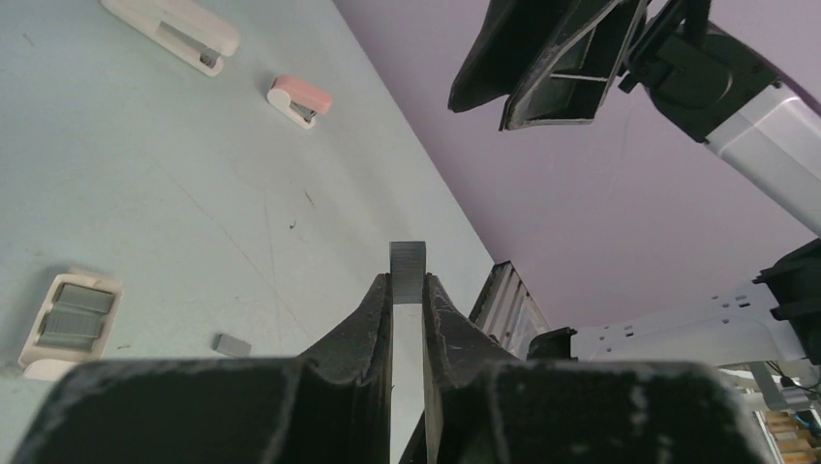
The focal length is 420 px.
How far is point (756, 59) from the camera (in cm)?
26.0
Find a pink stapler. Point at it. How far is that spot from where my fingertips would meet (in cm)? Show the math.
Where the fingertips would meet: at (408, 283), depth ≈ 14.9 cm
Pink stapler: at (297, 99), depth ≈ 46.7 cm
Forward = object depth - fingertip depth = 46.7 - 14.9 = 31.8 cm
Right of the fingertips ≈ -12.8 cm
Down from the fingertips ≈ -16.9 cm
Total distance = sqrt(forward^2 + right^2 + down^2) = sqrt(31.8^2 + (-12.8)^2 + (-16.9)^2) = 38.2 cm
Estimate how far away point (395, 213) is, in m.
0.579
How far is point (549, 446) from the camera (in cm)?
3.0
